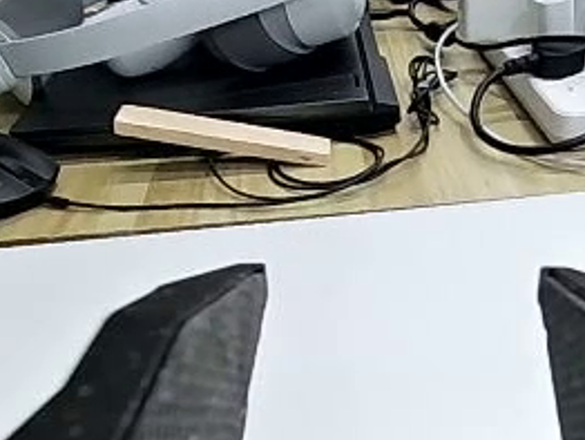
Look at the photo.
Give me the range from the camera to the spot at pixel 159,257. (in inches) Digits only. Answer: 14.2
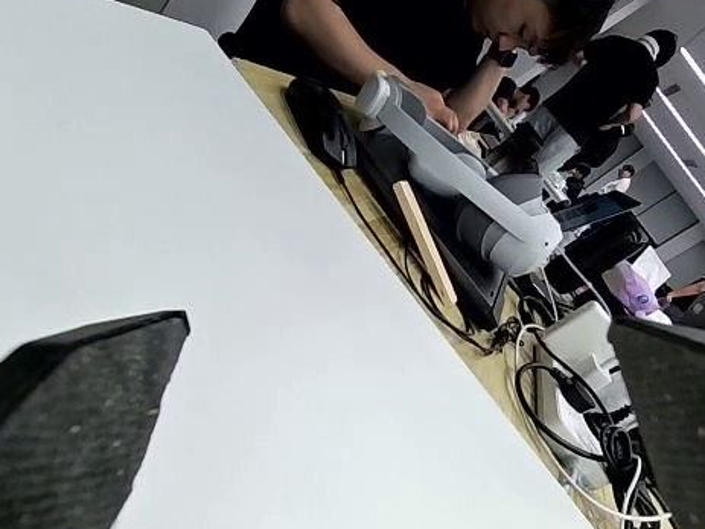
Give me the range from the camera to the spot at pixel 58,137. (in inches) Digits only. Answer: 8.7
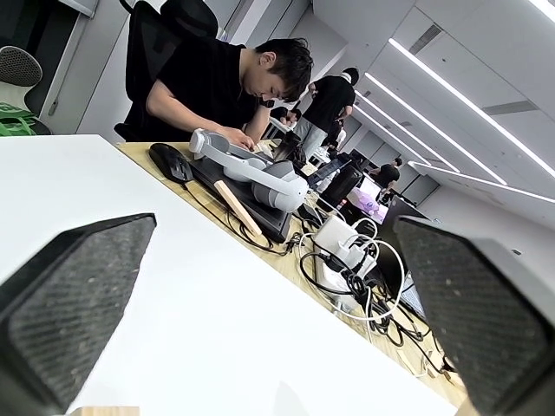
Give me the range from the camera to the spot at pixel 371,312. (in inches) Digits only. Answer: 19.0
